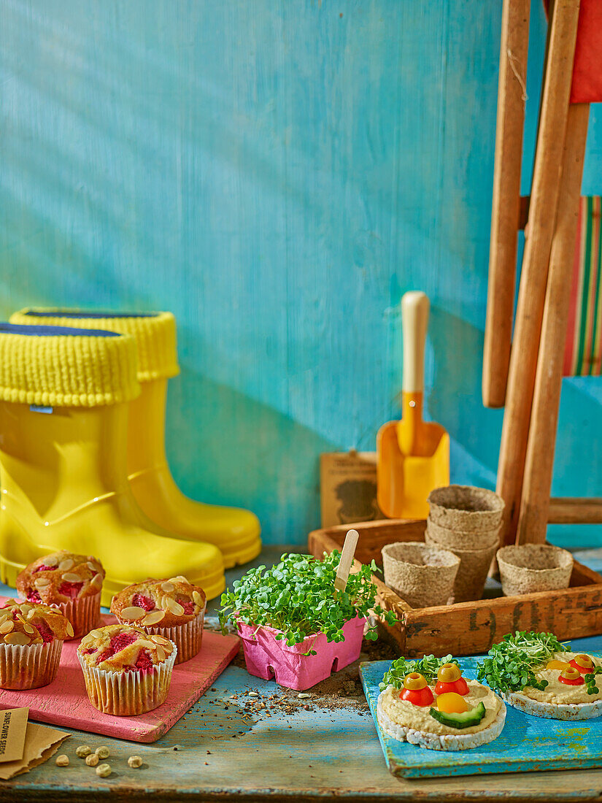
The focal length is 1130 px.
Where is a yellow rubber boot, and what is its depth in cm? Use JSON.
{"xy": [152, 436], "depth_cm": 96.2}
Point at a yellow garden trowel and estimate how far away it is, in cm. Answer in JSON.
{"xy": [411, 433], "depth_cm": 99.7}
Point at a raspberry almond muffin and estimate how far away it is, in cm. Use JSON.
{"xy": [126, 669], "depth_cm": 73.3}
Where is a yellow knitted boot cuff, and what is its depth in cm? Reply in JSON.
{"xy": [122, 323], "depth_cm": 94.6}
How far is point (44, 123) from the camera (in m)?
0.979
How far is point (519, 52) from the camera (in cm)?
88.8
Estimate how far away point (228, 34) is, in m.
0.959
